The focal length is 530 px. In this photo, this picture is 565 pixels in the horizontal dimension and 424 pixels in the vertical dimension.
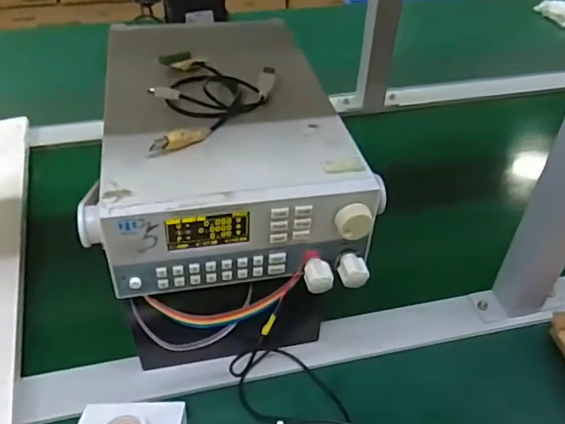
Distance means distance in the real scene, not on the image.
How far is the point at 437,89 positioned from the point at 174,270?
768 millimetres

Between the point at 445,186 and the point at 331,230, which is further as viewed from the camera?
the point at 445,186

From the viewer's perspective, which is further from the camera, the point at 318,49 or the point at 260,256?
the point at 318,49

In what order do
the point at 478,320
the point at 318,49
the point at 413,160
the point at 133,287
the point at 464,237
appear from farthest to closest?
1. the point at 318,49
2. the point at 413,160
3. the point at 464,237
4. the point at 478,320
5. the point at 133,287

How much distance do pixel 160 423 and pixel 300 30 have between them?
1.204 metres

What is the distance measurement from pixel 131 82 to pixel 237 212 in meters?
0.196

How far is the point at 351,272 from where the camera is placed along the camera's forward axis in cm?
42.9

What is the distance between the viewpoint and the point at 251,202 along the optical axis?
0.401m

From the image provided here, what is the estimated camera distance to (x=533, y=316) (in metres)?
0.565

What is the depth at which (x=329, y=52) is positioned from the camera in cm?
142.7

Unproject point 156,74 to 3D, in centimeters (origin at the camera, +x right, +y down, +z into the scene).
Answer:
(-12.7, -13.9, 53.4)

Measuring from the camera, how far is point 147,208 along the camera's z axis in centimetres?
38.5

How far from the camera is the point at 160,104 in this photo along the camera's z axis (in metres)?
0.507

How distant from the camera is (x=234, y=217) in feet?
1.338

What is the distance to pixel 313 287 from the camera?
0.427 meters

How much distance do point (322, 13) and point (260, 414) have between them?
3.804ft

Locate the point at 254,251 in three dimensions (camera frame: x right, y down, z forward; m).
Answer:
(-0.023, 0.033, 0.431)

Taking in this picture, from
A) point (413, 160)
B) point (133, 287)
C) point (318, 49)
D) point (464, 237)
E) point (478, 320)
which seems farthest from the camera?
point (318, 49)

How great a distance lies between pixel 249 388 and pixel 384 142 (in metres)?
0.499

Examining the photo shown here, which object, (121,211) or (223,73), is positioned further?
(223,73)

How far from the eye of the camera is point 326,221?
0.422 m

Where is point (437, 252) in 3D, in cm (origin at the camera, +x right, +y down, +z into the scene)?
(22.1, 5.8, 75.5)

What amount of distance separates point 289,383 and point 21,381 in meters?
0.258
